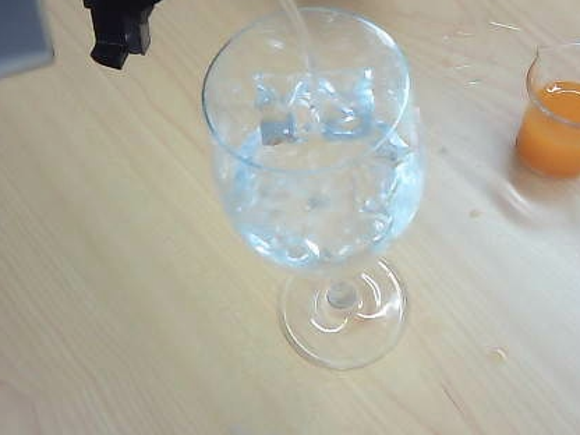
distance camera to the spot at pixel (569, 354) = 340 millimetres
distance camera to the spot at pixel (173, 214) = 413 millimetres
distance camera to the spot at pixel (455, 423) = 332 millimetres
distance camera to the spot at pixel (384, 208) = 220 millimetres
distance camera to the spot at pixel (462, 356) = 347 millimetres
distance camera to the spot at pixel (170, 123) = 447 millimetres
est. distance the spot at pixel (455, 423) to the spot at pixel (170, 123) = 269 millimetres
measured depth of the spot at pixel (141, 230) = 410 millimetres
